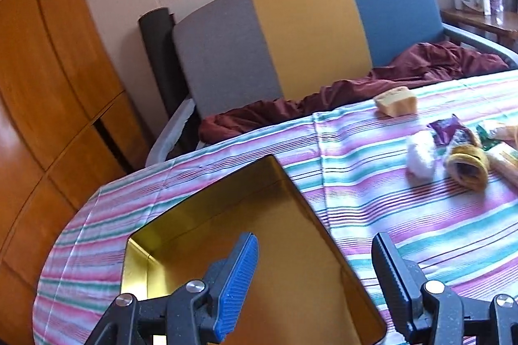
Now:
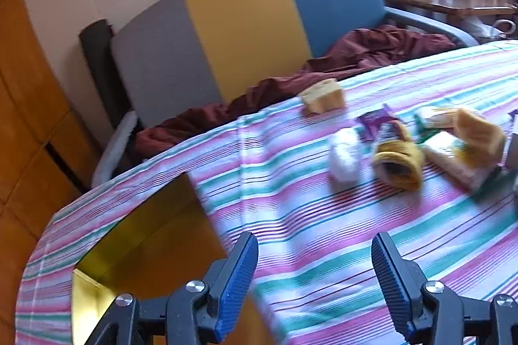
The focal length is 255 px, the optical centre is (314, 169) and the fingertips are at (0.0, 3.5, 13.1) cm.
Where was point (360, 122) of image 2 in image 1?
[432, 128]
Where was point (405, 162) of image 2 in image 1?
[476, 164]
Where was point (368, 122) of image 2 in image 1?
[440, 128]
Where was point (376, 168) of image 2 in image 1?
[450, 167]
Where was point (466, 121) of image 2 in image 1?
out of view
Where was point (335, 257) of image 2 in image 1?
[413, 241]
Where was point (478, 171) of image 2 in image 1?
out of view
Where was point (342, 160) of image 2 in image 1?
[422, 158]
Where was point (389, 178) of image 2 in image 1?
[459, 177]
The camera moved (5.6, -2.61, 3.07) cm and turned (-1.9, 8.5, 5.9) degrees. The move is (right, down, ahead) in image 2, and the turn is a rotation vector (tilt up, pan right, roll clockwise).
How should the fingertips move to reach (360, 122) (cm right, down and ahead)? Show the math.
Match in image 1: (432, 128)
Lens distortion: too large to triangulate
Estimated depth: about 35.7 cm
Right of the camera: about 6.6 cm
Down from the camera: about -6.8 cm
Offset = (right, down, depth) - fingertips = (6.6, -6.8, 35.7) - (0.0, 3.5, 13.1) = (6.6, -10.3, 22.6) cm
Is that point where the fingertips would close? no
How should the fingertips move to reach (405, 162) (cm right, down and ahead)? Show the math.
Match in image 1: (476, 164)
Lens distortion: too large to triangulate
Estimated depth: about 25.4 cm
Right of the camera: about 9.5 cm
Down from the camera: about -0.7 cm
Offset = (right, down, depth) - fingertips = (9.5, -0.7, 25.4) - (0.0, 3.5, 13.1) = (9.5, -4.2, 12.3) cm
Is that point where the fingertips would close? no
